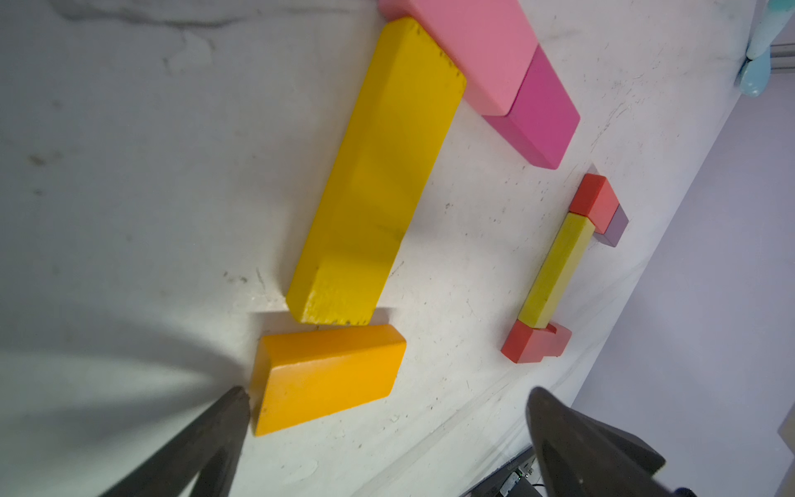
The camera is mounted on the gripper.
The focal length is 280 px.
Q1. distance from fingertips to the light pink block at (473, 51)?
A1. about 113mm

Q2. Quick one: gripper-relative move to the magenta block at (538, 115), all three components?
A2. right by 66mm, then up by 80mm, then forward by 73mm

Q3. The long yellow block at (378, 172): lateral and vertical shift needed to align the TCP?
A3. left by 4mm, then up by 68mm

Q4. Could you tell me how far to the left or right the orange block at (331, 378) is from the fingers?
A4. left by 22mm

Q5. Along the approach axis only, how far from the fingertips to the long yellow block at (378, 172)?
A5. about 24mm

Q6. Along the gripper's axis, how far is the orange block at (331, 378) ahead of the jaws?
A6. about 10mm

